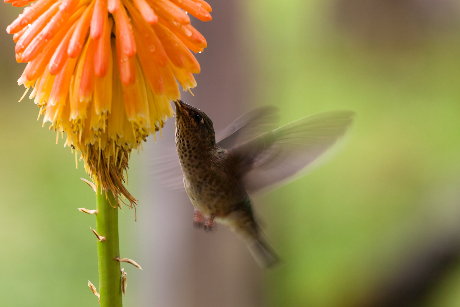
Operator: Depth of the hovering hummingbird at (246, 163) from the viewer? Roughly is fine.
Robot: 21 cm
